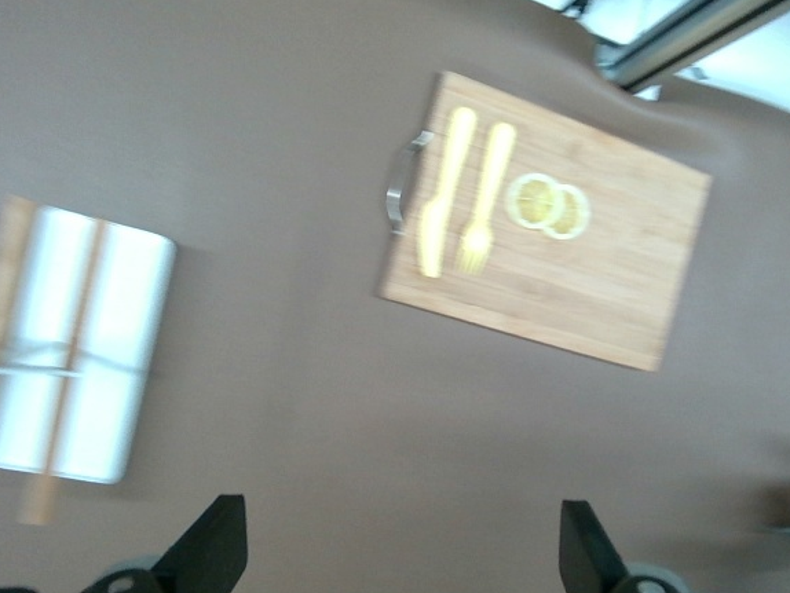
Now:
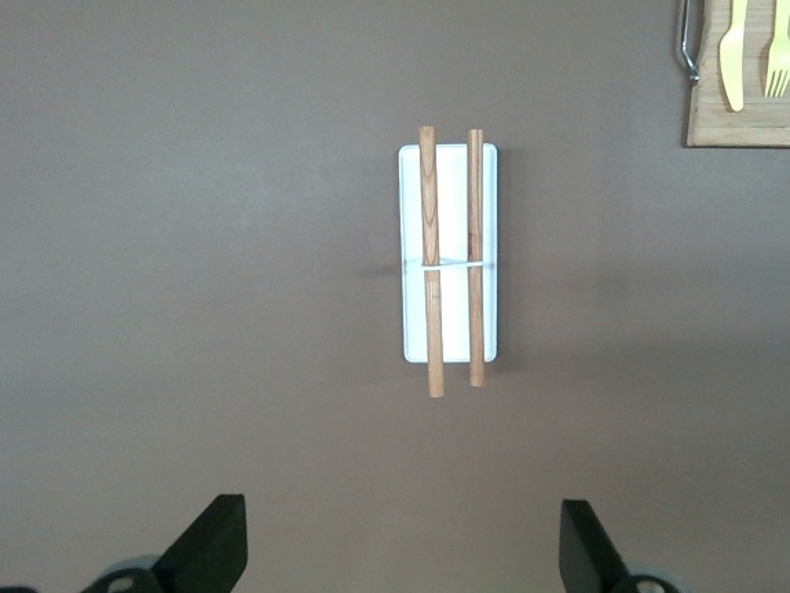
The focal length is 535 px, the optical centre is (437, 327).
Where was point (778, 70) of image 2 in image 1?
[471, 252]
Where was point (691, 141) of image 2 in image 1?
[383, 293]
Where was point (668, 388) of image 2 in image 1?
[317, 544]
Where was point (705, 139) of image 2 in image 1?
[397, 295]
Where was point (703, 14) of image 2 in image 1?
[417, 177]
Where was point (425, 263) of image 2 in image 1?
out of view
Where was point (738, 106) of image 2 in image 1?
[432, 273]
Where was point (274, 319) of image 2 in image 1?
out of view
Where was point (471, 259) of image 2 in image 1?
[69, 365]
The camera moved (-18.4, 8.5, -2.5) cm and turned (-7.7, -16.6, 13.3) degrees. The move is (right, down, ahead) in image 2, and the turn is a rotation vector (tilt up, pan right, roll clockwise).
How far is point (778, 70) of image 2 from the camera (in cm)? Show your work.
In image 1: (471, 252)
Lens distortion: small
With the camera's turn undone = (471, 252) rotated by (7.7, 16.6, -13.3) degrees = (607, 145)
Parallax in x = 607 - 778 = -171 px
Pixels from centre = 607 - 437 = 170 px
Depth = (focal length × move right - pixels from centre × move ahead) / parallax = (535 × (-18.4) - 170 × (-2.5)) / (-171) = (-9844 - (-425)) / (-171) = -9419 / (-171) = 55.1 cm
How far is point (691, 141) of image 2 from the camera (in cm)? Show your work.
In image 1: (383, 293)
Lens distortion: small
With the camera's turn undone = (383, 293) rotated by (7.7, 16.6, -13.3) degrees = (523, 215)
Parallax in x = 523 - 691 = -168 px
Pixels from centre = 523 - 437 = 86 px
Depth = (focal length × move right - pixels from centre × move ahead) / parallax = (535 × (-18.4) - 86 × (-2.5)) / (-168) = (-9844 - (-215)) / (-168) = -9629 / (-168) = 57.3 cm
